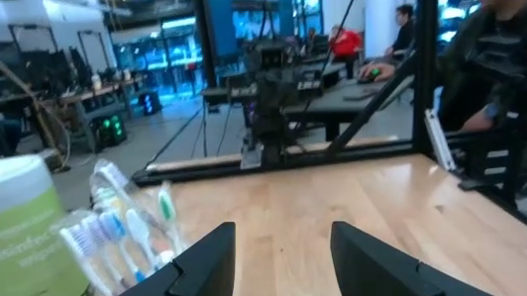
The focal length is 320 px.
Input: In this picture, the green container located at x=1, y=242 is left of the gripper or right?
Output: left
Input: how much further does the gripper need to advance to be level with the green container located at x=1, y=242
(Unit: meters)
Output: 0.183 meters
